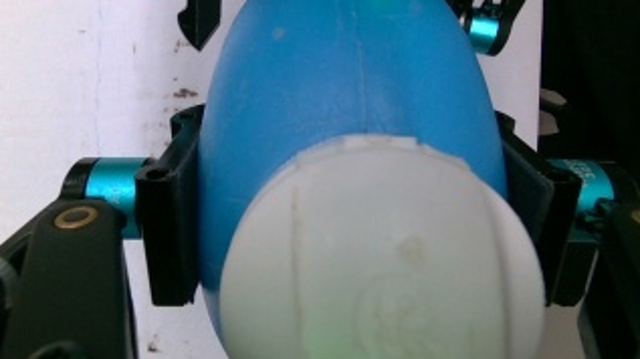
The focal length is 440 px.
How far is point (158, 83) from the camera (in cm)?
30.0
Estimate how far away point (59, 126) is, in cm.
30.4
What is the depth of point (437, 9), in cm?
8.9
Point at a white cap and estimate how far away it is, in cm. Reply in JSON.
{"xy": [380, 277], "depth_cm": 5.3}
